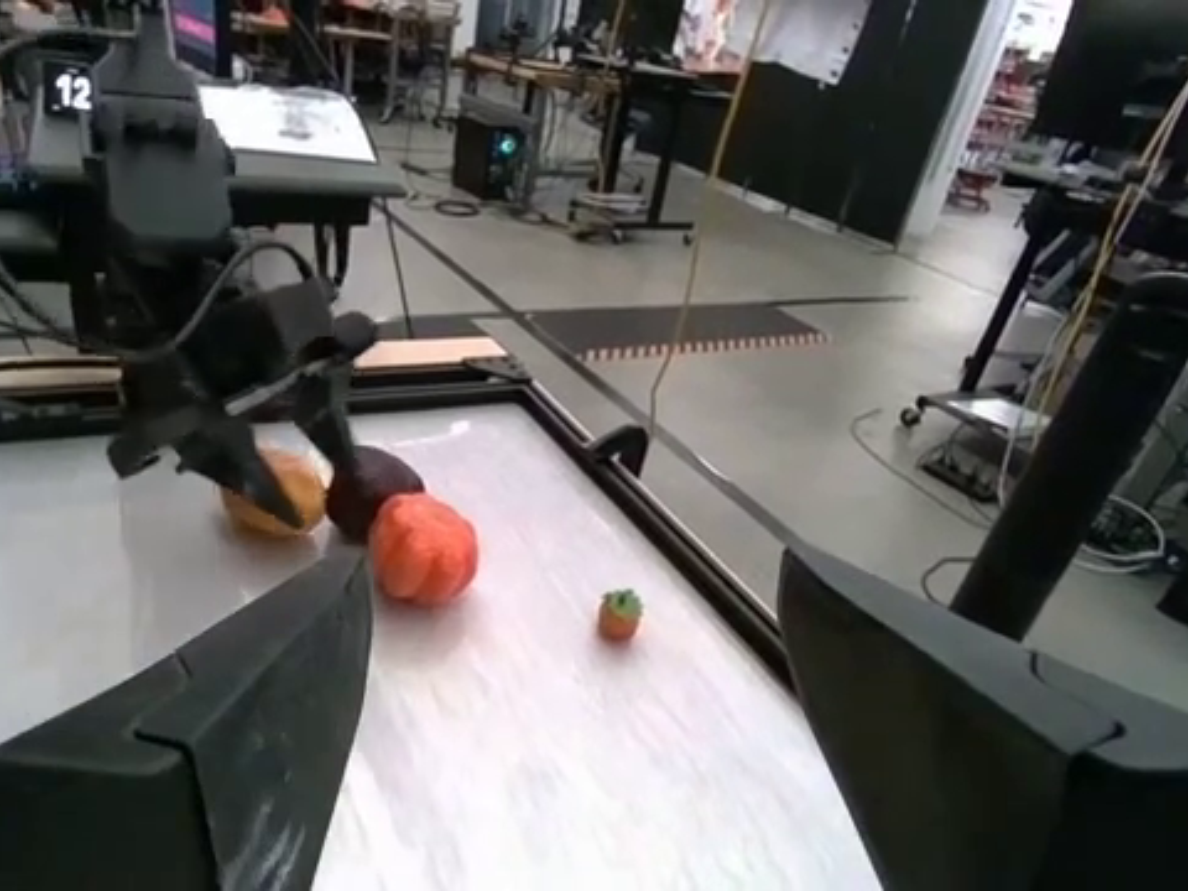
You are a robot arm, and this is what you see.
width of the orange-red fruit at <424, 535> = 7.4 cm.
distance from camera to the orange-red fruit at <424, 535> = 55.7 cm.
